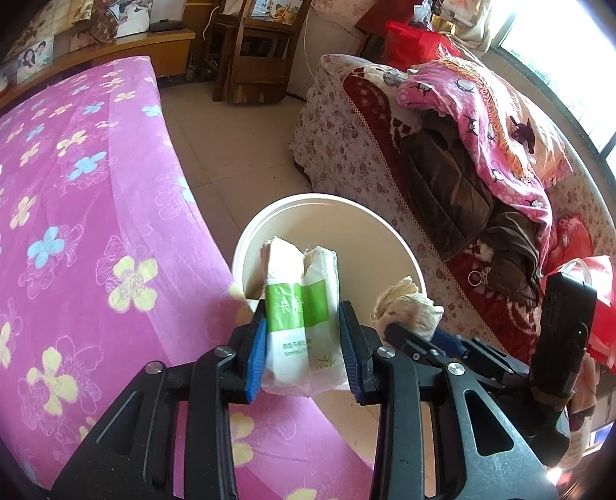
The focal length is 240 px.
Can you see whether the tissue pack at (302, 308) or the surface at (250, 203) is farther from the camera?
The surface at (250, 203)
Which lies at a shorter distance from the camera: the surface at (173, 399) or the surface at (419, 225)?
The surface at (173, 399)
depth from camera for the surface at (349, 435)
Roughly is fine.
Around 494 mm
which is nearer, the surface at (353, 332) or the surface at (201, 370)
The surface at (201, 370)
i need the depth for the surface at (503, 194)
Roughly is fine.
Around 396 mm
